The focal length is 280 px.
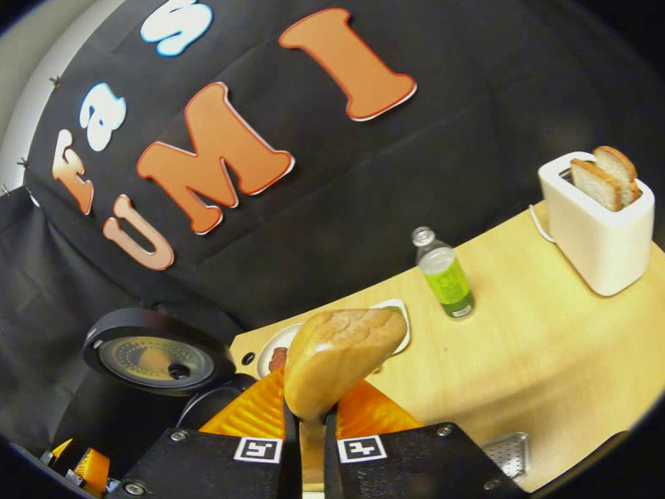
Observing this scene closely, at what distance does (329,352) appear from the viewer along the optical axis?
80 mm

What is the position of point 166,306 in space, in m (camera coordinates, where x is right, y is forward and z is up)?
(-0.704, 0.992, -0.285)

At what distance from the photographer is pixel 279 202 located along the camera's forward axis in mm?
640

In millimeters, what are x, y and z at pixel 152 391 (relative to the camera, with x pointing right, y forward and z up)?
(-321, 353, -303)

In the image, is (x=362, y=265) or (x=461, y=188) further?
(x=362, y=265)

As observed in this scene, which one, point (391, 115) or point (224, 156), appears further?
point (224, 156)

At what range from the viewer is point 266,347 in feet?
2.323

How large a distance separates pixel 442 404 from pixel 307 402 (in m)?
0.365

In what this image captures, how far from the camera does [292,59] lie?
43.2 cm

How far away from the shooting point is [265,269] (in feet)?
2.541

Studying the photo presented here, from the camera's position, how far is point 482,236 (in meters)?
0.581

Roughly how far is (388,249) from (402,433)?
62.6cm

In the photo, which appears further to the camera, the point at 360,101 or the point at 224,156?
the point at 224,156

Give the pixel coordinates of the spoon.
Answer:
[342,356]

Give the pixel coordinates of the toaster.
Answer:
(597, 224)

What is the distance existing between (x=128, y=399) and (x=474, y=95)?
1.571m

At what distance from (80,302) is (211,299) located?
62.6 centimetres

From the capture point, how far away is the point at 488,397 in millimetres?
290

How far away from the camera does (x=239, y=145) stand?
1.835 ft
